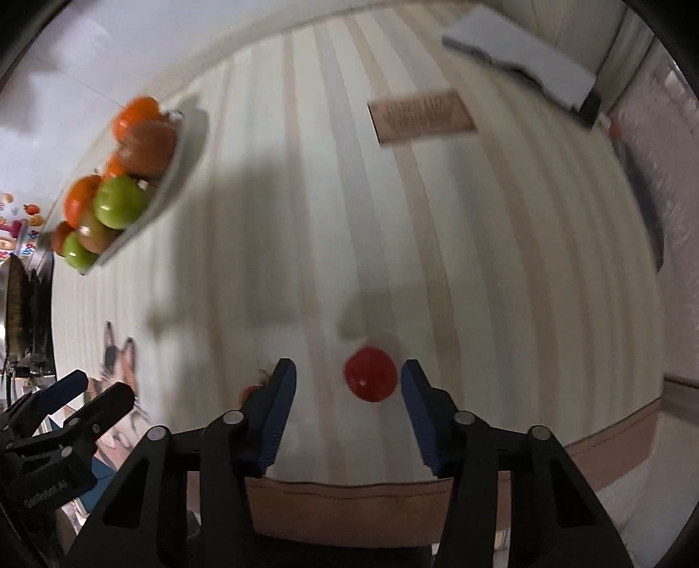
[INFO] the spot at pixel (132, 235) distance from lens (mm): 231
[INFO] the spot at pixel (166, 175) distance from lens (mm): 187
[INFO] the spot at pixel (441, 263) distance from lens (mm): 150
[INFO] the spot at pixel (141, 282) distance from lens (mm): 218
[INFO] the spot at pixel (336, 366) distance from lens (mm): 160
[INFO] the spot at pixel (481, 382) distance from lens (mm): 138
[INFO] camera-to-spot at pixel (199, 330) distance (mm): 190
